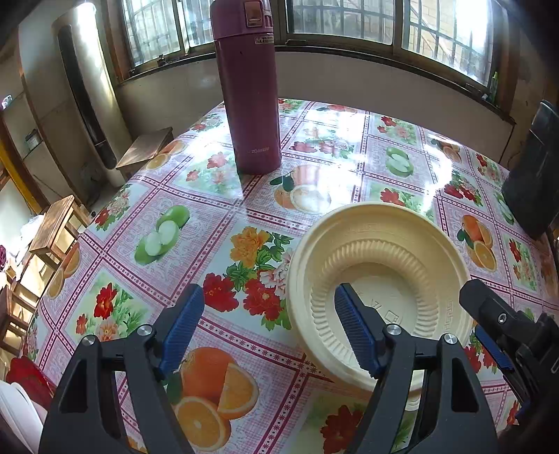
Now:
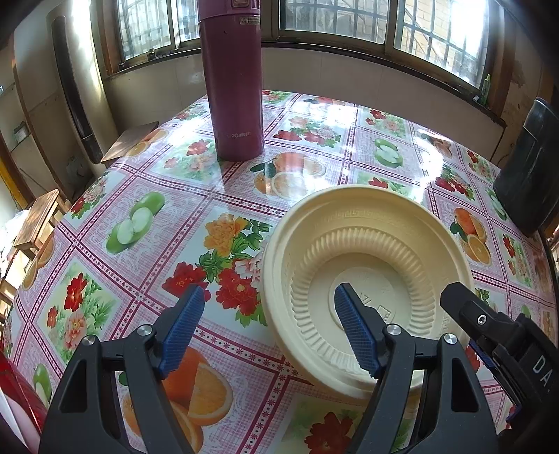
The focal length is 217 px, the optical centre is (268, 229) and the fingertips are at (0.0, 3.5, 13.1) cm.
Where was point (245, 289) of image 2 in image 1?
[270, 297]
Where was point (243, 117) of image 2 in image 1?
[261, 134]
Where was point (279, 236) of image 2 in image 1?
[302, 250]
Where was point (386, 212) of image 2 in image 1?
[396, 225]
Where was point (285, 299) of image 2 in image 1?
[306, 305]
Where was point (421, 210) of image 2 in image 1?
[428, 224]
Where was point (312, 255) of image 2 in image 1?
[329, 265]
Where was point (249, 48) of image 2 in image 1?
[265, 67]
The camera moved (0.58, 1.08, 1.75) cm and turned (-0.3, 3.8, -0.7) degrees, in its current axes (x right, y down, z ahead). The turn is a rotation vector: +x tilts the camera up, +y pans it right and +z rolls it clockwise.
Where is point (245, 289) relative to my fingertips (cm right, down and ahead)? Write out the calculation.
In image 1: (270, 297)
Lens distortion: small
With the camera's turn undone = (270, 297) rotated by (0.3, -3.8, 0.7) degrees = (255, 296)
Parallax in x = 255 - 245 = 10 px
Pixels from centre = 255 - 268 = -13 px
Depth = (focal length * move right - pixels from centre * move ahead) / parallax = (217 * 0.58 - (-13) * 1.75) / 10 = (125.86 - (-22.75)) / 10 = 148.61 / 10 = 14.9 cm
Right of the camera = (x - centre x) * depth / focal length = (245 - 268) * 14.9 / 217 = -1.6 cm
Down from the camera = (y - centre y) * depth / focal length = (289 - 229) * 14.9 / 217 = 4.1 cm
Offset = (right, down, depth) - fingertips = (-1.6, 4.1, 14.9) - (0.0, 3.5, 13.1) = (-1.6, 0.6, 1.8) cm
Between the fingers? no
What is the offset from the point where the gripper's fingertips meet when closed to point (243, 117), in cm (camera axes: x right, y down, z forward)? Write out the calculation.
In image 1: (261, 134)
Lens distortion: too large to triangulate
Estimated depth ~ 21.3 cm
Right of the camera ~ -2.8 cm
Down from the camera ~ -12.2 cm
Offset = (right, down, depth) - fingertips = (-2.8, -12.2, 21.3) - (0.0, 3.5, 13.1) = (-2.8, -15.7, 8.2) cm
Between the fingers? no
